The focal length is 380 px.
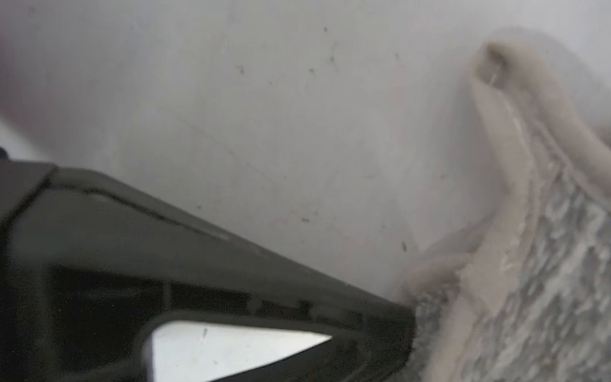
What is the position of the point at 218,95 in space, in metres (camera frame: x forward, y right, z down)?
(0.107, -0.020, -0.022)

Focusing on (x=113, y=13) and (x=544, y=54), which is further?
(x=113, y=13)

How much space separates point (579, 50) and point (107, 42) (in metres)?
0.113

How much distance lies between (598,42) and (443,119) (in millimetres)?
34

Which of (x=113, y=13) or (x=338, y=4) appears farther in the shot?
(x=113, y=13)

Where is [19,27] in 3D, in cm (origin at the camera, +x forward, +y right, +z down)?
(12.3, -7.3, -3.8)

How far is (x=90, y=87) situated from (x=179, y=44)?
0.030 meters

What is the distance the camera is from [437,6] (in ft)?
0.275

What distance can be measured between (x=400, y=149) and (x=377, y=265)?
1.18 inches

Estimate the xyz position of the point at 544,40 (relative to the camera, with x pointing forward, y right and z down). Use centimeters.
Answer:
(7.6, 5.0, -2.9)

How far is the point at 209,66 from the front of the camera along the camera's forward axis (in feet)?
0.348

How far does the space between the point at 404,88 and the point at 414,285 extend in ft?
0.151

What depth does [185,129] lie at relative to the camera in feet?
0.368

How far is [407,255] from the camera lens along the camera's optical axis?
0.099 metres

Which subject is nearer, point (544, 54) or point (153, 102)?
point (544, 54)

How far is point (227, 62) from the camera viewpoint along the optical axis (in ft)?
0.342

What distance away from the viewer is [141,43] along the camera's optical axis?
112 millimetres

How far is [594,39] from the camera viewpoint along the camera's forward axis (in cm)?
7.3

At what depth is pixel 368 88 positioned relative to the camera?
0.093m

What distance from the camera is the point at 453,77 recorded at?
0.085 m

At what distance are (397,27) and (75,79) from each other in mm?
87
